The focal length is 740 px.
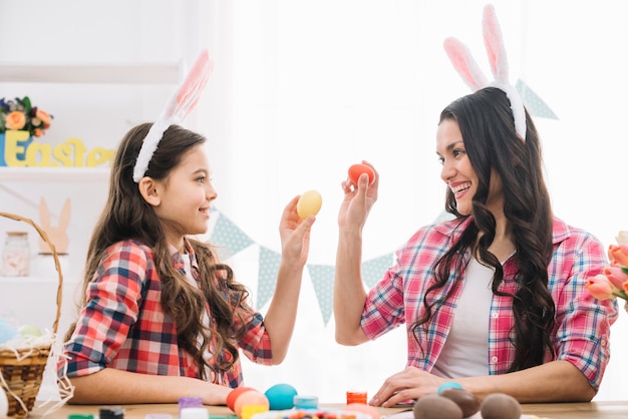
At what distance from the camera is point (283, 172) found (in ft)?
8.99

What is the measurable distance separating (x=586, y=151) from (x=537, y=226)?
4.10 feet

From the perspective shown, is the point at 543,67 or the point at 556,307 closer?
the point at 556,307

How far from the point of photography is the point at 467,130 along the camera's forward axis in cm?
173

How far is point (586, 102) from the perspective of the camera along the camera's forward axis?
111 inches

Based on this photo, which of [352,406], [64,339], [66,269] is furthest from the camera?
[66,269]

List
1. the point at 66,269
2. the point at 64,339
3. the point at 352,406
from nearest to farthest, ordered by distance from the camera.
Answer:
the point at 352,406
the point at 64,339
the point at 66,269

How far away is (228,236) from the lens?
2652mm

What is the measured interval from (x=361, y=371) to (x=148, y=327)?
1.39m

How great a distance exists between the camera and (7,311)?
8.68ft

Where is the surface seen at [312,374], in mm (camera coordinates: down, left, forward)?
(601, 5, 2697)

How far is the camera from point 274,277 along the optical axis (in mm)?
2672

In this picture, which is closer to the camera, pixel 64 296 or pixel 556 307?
pixel 556 307

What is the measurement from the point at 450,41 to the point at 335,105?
3.29ft

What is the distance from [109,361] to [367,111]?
5.44ft

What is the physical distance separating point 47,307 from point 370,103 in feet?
4.63

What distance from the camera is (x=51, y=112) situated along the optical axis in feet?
9.12

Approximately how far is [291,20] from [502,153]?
1.32 m

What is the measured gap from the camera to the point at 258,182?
274 cm

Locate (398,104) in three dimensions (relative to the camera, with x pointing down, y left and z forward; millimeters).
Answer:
(-393, -318, 2777)

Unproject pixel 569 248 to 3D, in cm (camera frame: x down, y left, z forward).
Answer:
(9, -57, 165)

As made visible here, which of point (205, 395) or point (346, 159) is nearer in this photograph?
point (205, 395)

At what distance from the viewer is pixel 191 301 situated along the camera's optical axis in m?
1.46
